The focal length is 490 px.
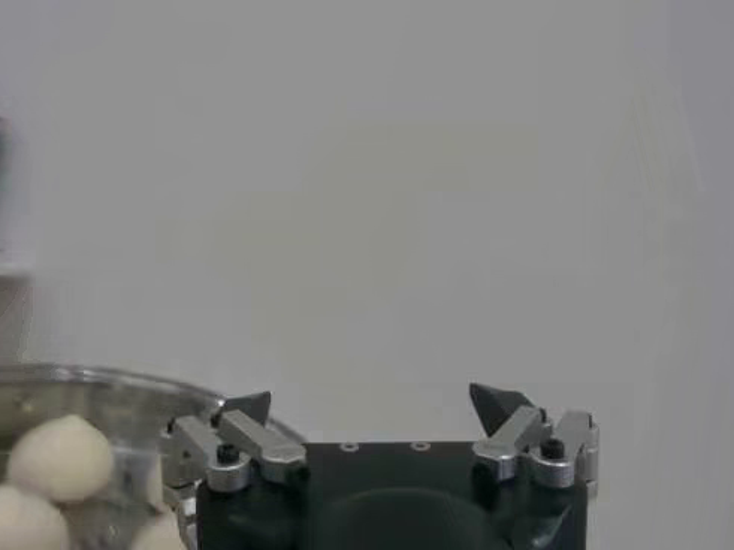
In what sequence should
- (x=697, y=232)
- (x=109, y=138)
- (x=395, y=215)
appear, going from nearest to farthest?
(x=697, y=232) → (x=395, y=215) → (x=109, y=138)

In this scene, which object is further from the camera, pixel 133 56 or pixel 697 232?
pixel 133 56

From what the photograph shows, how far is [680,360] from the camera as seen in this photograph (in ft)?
1.66

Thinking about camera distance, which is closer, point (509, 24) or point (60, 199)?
point (509, 24)

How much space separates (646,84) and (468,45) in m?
0.21

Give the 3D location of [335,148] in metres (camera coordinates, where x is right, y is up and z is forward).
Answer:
(-0.045, 0.177, 0.696)

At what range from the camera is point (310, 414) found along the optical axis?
2.163 ft

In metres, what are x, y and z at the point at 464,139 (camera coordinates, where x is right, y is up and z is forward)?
(0.122, 0.171, 0.631)

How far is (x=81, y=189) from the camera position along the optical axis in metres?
0.85

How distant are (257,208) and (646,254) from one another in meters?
0.50

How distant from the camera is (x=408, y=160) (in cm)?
65.5

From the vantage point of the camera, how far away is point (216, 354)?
28.22 inches

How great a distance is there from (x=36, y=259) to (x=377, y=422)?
2.257ft

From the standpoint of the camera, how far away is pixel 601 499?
51.8cm

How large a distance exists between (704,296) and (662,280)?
0.131 feet

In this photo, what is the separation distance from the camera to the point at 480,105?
62.6cm

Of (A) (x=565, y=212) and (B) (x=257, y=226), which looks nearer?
(A) (x=565, y=212)

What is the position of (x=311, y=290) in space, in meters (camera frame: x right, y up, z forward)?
(-0.077, -0.022, 0.680)

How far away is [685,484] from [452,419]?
0.785 feet

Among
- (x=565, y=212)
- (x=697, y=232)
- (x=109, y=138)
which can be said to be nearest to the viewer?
(x=697, y=232)

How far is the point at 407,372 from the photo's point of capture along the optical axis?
2.039 feet

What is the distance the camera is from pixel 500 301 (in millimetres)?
591

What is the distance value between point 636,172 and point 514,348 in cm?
23.5
